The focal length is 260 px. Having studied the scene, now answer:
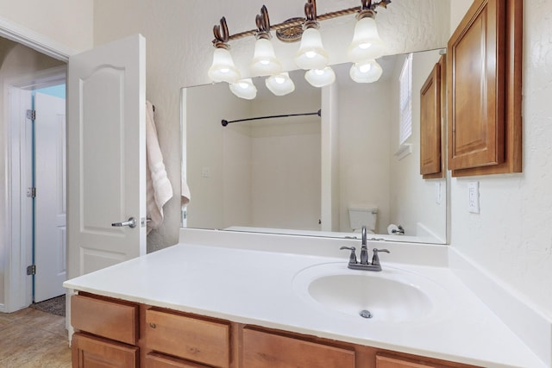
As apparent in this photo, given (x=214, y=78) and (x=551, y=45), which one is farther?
(x=214, y=78)

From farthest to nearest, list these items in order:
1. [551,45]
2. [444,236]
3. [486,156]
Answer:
1. [444,236]
2. [486,156]
3. [551,45]

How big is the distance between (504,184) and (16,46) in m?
3.22

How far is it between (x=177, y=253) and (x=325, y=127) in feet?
3.24

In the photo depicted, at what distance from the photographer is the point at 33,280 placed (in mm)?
2352

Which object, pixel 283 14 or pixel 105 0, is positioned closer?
pixel 283 14

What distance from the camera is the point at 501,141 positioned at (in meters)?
0.65

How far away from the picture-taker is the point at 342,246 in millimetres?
1188

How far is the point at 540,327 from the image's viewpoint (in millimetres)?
531

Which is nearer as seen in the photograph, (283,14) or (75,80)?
(283,14)

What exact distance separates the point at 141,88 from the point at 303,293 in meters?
1.28

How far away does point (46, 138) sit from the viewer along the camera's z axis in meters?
2.43

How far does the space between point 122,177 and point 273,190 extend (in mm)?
831

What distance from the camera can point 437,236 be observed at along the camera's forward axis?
113cm

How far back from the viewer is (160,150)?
1.62m

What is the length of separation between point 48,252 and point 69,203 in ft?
4.12

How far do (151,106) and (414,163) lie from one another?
1.49 m

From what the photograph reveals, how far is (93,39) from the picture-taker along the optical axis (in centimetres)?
185

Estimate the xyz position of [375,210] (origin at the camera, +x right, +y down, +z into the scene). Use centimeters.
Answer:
(48, 13, 125)

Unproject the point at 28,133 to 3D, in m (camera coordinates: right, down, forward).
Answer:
(-2.18, -0.45, 2.29)

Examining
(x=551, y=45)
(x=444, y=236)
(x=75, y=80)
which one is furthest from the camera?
(x=75, y=80)

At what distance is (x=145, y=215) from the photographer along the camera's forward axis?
1397 mm

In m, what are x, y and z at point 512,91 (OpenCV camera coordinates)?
(0.56, -0.22, 0.62)
